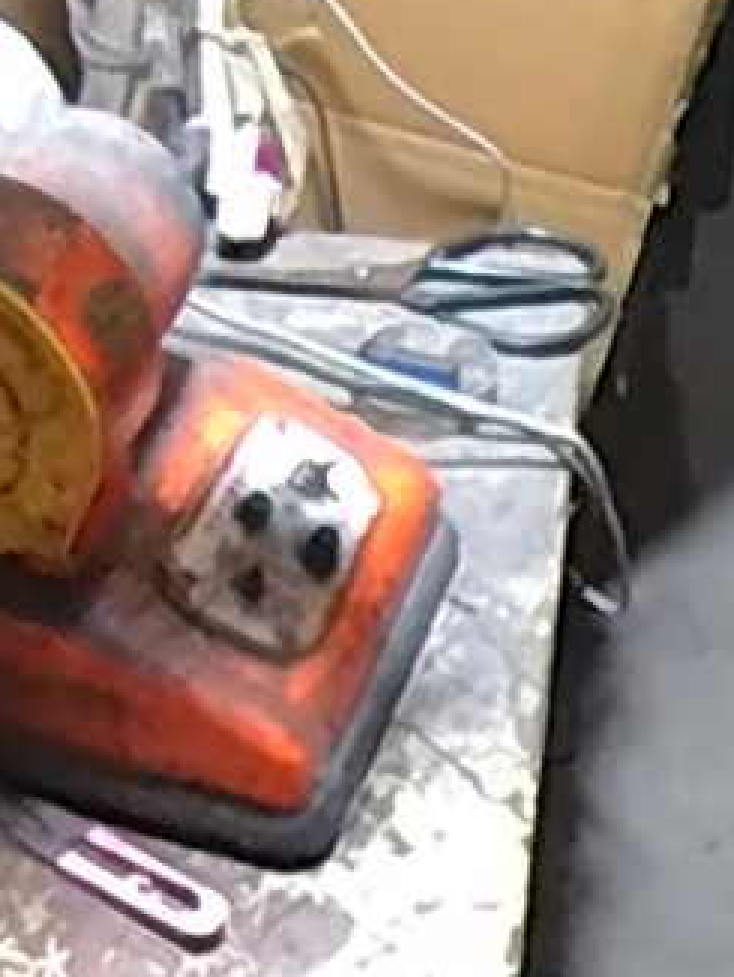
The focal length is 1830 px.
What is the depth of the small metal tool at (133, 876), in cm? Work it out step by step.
Edges: (17, 811), (225, 935)
True size parallel to the image plane ≈ 9.0 cm
Apparent size = √((225 − 17)² + (935 − 811)²) = 242 px
Depth = focal length × true size / apparent size = 1830 × 9.0 / 242 = 68.1 cm
